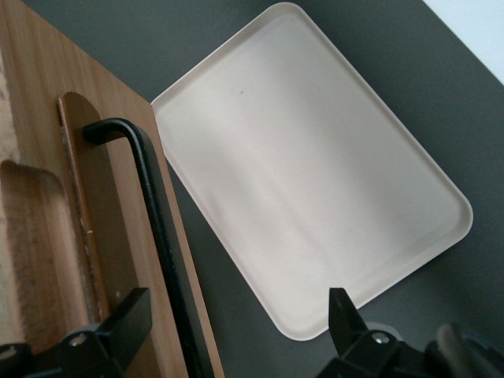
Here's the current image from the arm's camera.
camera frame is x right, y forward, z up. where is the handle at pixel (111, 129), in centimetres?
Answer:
-8.0, 16.7, 3.3
